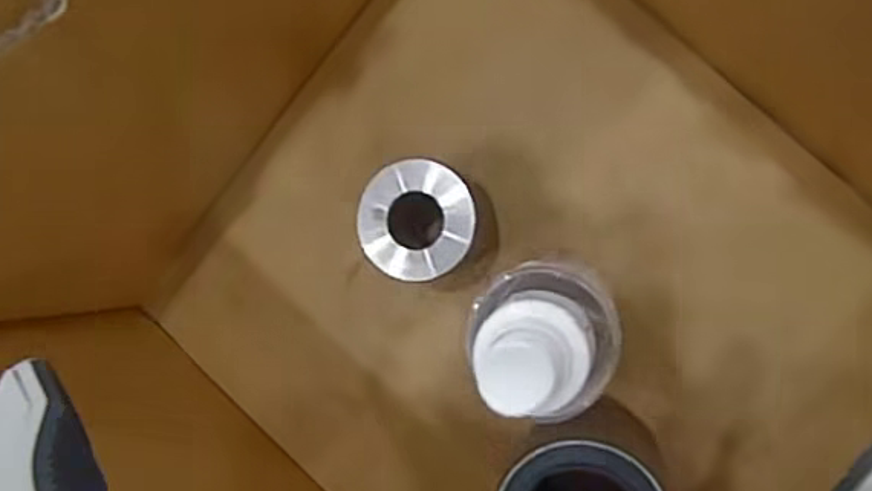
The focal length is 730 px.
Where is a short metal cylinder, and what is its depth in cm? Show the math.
Position in the image: (421, 219)
Endpoints: (374, 176), (461, 264)
Apparent size = sqrt((461 - 374)**2 + (264 - 176)**2) = 124 px
Actual size ~ 3.9 cm
Distance = focal length * actual size / apparent size = 730 * 3.9 / 124 = 23.0 cm
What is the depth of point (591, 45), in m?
0.257
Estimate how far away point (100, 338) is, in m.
0.271
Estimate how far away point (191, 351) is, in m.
0.301
